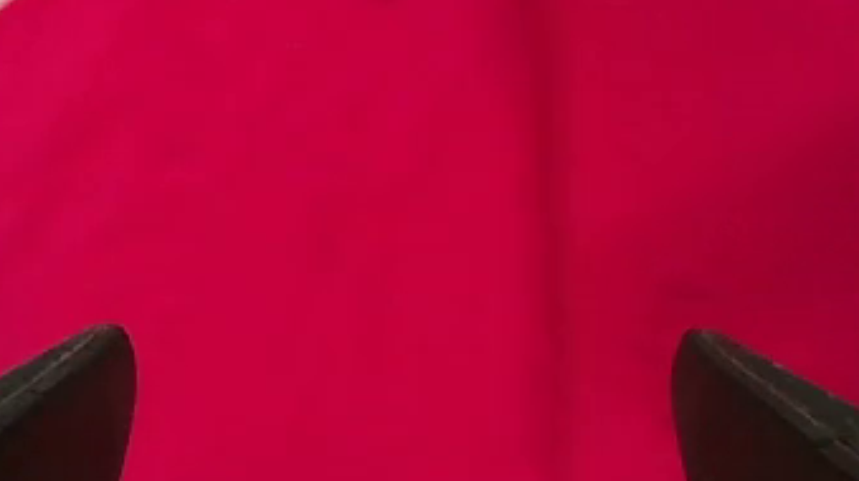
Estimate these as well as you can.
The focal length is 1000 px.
<question>How far away from the fingertips is the red cloth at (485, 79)?</question>
<answer>The red cloth sits 229 millimetres from the gripper's fingertips.</answer>
